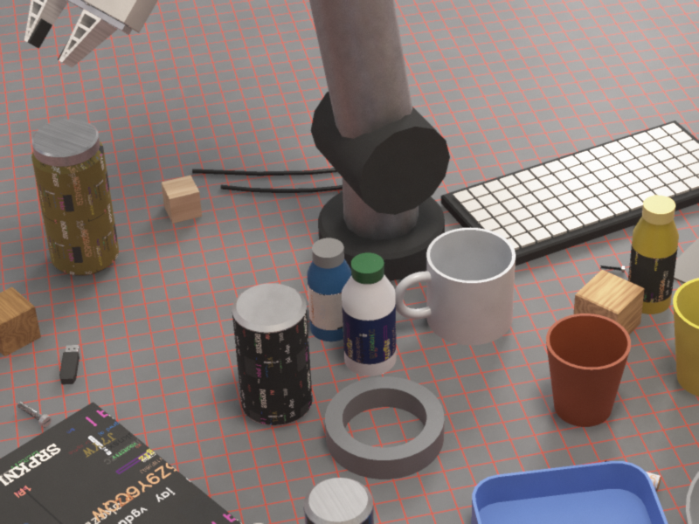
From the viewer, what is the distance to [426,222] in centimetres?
165.4

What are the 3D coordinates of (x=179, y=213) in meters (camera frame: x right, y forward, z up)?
(-0.181, 1.718, 0.052)

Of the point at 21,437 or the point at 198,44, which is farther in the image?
the point at 198,44

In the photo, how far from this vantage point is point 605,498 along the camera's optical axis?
1395 millimetres

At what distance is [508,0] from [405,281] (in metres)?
0.660

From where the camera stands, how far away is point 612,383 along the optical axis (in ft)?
4.696

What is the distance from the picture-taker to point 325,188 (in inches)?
69.18

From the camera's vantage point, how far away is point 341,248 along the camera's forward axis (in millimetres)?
1521

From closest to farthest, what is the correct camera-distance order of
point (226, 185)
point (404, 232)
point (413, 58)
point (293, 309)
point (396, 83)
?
1. point (293, 309)
2. point (396, 83)
3. point (404, 232)
4. point (226, 185)
5. point (413, 58)

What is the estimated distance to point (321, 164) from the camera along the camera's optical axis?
180.0cm

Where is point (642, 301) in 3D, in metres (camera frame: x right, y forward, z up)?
(0.282, 1.554, -0.038)

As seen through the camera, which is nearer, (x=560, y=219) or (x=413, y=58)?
(x=560, y=219)

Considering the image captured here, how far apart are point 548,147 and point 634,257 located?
0.951 feet

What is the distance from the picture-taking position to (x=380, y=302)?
1.478 m

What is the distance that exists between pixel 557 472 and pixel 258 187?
21.47 inches

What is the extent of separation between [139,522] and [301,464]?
0.526 feet

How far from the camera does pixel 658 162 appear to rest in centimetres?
175.6
